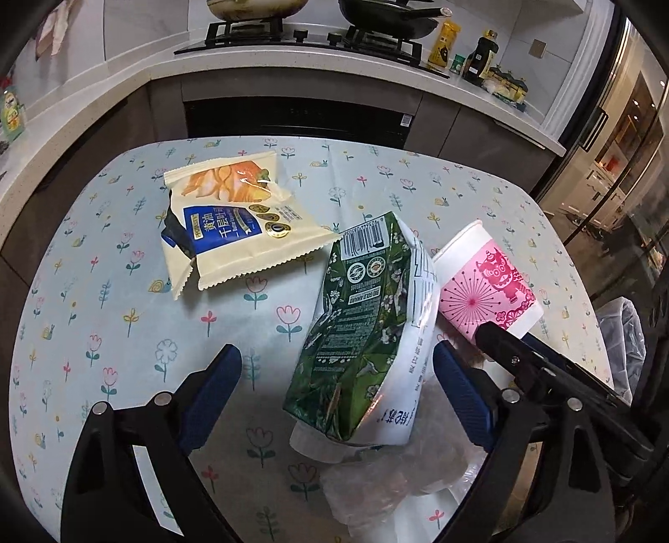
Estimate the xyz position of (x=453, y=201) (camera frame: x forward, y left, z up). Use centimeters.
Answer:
(26.3, -13.4, 7.9)

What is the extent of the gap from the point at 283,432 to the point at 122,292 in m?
0.15

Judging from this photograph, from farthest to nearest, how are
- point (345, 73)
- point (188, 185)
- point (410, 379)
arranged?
1. point (345, 73)
2. point (188, 185)
3. point (410, 379)

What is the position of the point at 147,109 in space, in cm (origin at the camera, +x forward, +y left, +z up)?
(41.0, 46.1, 39.8)

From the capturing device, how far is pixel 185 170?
175 mm

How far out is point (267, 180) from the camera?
0.20 m

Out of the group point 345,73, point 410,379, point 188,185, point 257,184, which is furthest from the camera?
point 345,73

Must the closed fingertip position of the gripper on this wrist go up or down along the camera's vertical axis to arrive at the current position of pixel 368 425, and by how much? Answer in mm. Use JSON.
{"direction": "down", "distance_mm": 25}

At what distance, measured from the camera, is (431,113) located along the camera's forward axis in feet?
1.83

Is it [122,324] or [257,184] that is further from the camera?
[257,184]

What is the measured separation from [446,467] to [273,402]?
0.12m

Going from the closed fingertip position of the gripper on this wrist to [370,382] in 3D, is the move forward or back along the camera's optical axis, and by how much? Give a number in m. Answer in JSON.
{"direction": "back", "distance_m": 0.040}

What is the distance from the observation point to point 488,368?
0.16m

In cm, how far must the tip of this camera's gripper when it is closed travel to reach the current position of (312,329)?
2.2

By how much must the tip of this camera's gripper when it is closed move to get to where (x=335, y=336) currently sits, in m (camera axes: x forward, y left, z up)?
(-0.005, 0.000, 0.002)

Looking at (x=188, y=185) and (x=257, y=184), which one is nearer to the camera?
(x=188, y=185)

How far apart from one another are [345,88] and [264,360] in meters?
0.60

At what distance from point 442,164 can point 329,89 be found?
14.69 inches

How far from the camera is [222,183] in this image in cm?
18.0

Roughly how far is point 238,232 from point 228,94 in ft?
1.77

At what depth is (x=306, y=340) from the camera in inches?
5.73

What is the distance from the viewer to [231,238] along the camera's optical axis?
15.1 centimetres

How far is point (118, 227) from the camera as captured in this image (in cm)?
17.8

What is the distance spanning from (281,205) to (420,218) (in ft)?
0.43

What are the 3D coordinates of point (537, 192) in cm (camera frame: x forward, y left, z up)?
(80.1, -85.0, 33.3)

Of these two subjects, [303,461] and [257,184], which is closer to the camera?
[303,461]

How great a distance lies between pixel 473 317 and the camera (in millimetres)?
146
